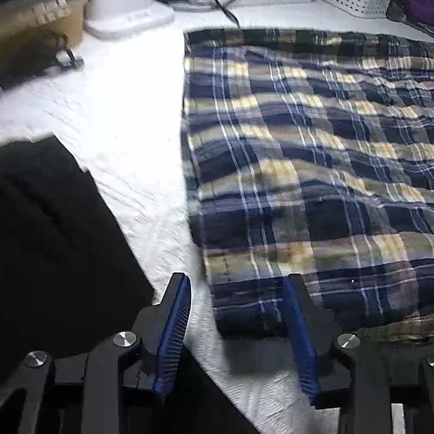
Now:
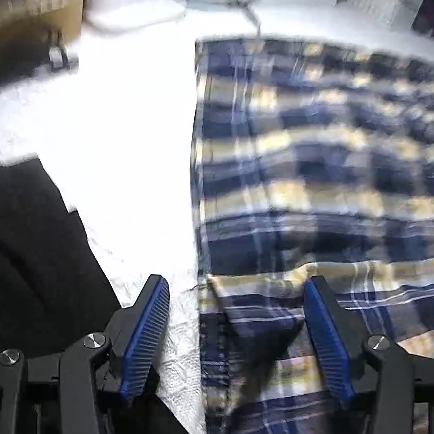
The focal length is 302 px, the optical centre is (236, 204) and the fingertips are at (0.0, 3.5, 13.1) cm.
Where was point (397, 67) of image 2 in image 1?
[366, 45]
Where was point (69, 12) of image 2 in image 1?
[72, 20]
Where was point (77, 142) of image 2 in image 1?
[88, 122]
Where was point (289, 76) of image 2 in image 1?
[266, 61]
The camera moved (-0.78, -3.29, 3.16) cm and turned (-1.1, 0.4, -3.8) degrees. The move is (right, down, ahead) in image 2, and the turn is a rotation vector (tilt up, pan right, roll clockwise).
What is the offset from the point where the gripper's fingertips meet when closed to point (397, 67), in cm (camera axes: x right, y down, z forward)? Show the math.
Same point in image 1: (366, 45)
Lens distortion: too large to triangulate
Estimated depth ≈ 23.5 cm
Right of the camera ≈ 15.2 cm
Down from the camera ≈ -12.9 cm
From the fingertips = (right, down, depth) - fingertips = (15.2, -12.9, 23.5) - (0.0, 3.5, 13.1) = (15.2, -16.4, 10.4) cm
Would closing now pinch that exact spot? no
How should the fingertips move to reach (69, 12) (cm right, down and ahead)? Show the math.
Same point in image 1: (72, 20)
Lens distortion: too large to triangulate
Estimated depth ≈ 19.7 cm
Right of the camera ≈ -14.7 cm
Down from the camera ≈ -17.0 cm
From the fingertips = (right, down, depth) - fingertips = (-14.7, -17.0, 19.7) - (0.0, 3.5, 13.1) = (-14.7, -20.5, 6.6) cm
Would closing now pinch that exact spot? no
